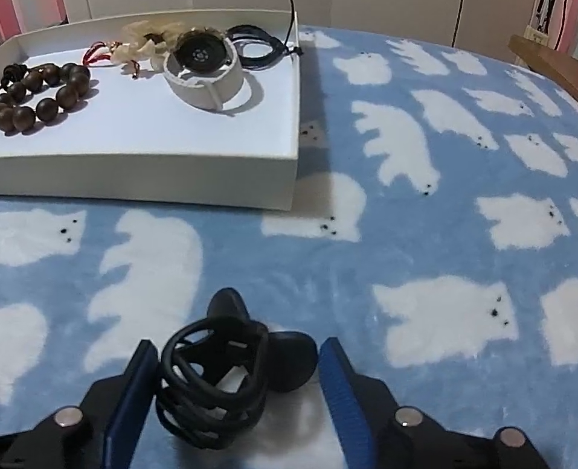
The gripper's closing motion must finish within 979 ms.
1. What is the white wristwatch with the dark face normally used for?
Telling the time
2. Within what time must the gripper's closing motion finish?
979 ms
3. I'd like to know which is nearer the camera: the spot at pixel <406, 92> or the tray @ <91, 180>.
tray @ <91, 180>
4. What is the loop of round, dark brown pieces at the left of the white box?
It is a beaded bracelet.
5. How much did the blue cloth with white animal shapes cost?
Can't tell from the photo
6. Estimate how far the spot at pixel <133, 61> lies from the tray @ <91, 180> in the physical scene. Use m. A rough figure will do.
0.17
